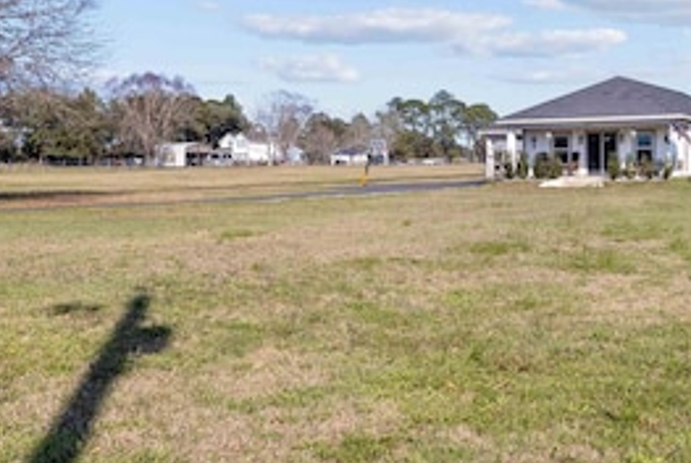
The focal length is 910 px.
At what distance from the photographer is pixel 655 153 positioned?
131 feet

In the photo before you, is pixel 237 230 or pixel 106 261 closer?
pixel 106 261

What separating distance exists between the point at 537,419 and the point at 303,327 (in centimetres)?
302

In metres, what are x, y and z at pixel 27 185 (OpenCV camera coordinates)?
(-14.62, -2.19, 45.22)

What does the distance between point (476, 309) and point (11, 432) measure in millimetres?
4164

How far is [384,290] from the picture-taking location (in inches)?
360

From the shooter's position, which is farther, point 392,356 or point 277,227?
point 277,227

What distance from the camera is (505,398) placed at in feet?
16.7

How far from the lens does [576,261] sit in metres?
11.0

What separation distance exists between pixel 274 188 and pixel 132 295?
92.1ft

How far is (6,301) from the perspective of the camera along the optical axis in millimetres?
8966

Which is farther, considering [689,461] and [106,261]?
[106,261]

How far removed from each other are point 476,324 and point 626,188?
2705 centimetres

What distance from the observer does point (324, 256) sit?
12238 millimetres

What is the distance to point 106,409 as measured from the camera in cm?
528

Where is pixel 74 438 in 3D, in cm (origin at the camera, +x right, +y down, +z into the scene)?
(-131, 101, 477)

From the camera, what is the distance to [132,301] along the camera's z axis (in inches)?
346

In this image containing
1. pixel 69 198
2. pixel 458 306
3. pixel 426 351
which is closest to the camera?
pixel 426 351

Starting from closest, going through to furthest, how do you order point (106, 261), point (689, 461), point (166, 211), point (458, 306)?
point (689, 461) → point (458, 306) → point (106, 261) → point (166, 211)

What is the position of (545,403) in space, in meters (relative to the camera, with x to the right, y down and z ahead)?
(1.11, 0.95, 4.96)

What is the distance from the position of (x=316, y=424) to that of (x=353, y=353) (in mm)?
1620

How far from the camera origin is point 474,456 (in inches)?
165

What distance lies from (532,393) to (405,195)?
2460 cm
